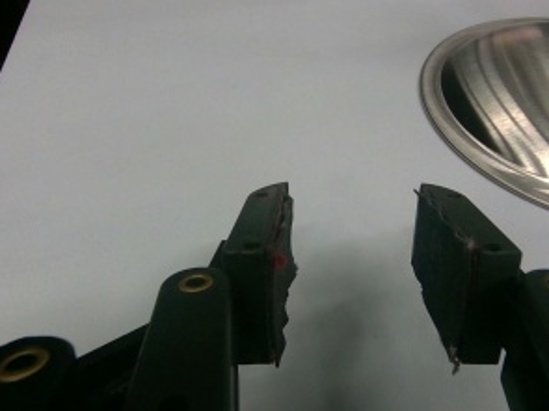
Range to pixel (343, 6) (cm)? 23.6 centimeters
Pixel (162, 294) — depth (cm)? 6.7 centimeters
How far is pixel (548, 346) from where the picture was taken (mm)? 49 millimeters
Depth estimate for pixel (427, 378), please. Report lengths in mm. 103 millimeters
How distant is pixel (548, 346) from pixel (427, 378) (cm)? 6.0 centimeters
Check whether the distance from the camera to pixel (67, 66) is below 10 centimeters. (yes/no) no
